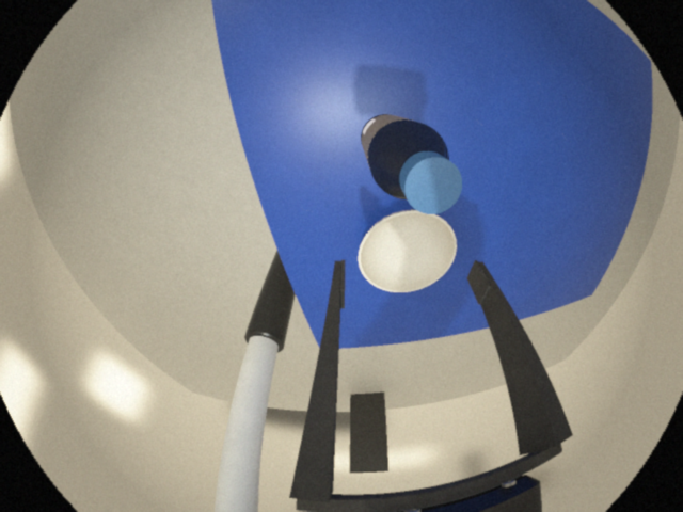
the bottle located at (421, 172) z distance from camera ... 10 centimetres
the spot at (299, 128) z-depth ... 22 centimetres
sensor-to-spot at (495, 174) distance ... 24 centimetres
